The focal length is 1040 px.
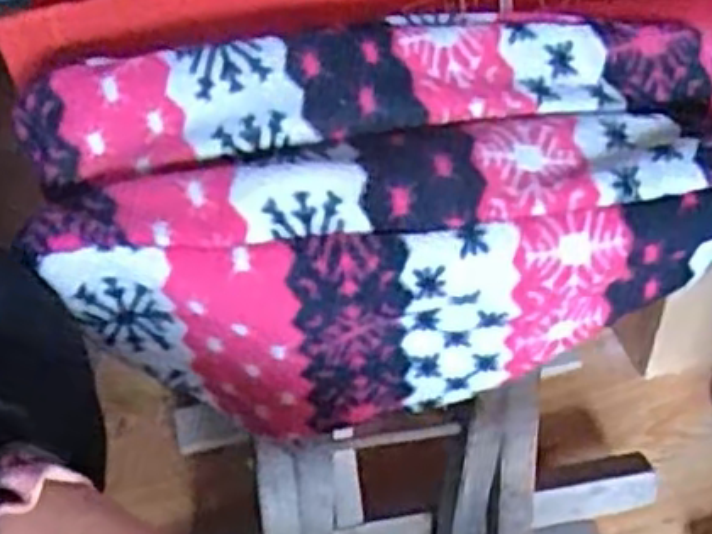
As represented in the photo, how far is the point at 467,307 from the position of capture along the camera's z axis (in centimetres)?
43.4

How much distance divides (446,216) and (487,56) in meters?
0.088

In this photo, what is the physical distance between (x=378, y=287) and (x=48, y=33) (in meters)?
0.198

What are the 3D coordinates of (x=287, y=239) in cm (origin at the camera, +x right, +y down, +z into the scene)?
(-2.7, -1.1, 40.8)

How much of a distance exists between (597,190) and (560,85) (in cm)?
6.9

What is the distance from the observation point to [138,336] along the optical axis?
0.443 meters

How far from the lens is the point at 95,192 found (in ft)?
1.368

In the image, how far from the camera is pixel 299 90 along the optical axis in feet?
1.435

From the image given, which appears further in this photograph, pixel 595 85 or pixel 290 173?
pixel 595 85

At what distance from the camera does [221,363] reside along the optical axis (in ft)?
1.484

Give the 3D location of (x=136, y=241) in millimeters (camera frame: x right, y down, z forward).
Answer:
(-84, -10, 401)

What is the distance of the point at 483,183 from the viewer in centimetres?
41.1

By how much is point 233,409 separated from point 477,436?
0.148 metres

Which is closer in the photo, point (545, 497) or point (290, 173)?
point (290, 173)

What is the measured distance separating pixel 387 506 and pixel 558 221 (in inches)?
14.85

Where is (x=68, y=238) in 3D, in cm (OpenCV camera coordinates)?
(-10.8, -1.2, 39.8)

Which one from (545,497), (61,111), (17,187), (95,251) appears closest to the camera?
(95,251)

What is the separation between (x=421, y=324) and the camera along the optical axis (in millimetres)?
446

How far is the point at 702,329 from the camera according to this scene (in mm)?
821

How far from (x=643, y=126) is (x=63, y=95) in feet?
0.814

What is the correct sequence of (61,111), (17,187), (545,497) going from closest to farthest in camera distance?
(61,111)
(545,497)
(17,187)

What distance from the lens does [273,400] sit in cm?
47.4

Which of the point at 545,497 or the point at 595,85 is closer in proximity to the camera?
the point at 595,85
